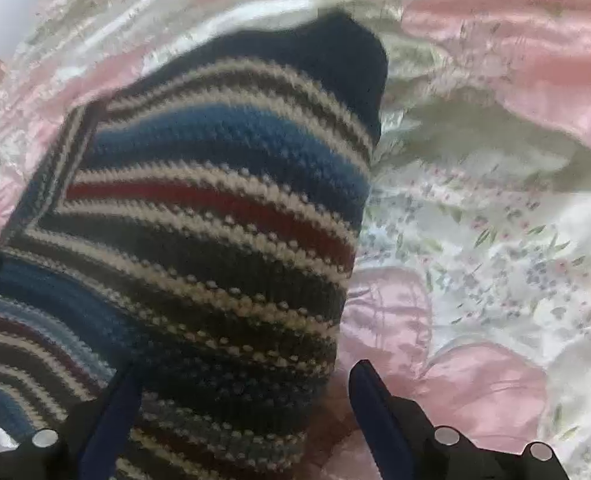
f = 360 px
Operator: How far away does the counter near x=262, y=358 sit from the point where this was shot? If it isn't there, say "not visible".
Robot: not visible
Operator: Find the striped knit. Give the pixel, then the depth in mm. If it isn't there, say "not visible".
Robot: x=199, y=272, 115 mm
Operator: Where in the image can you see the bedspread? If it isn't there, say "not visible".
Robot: x=535, y=226
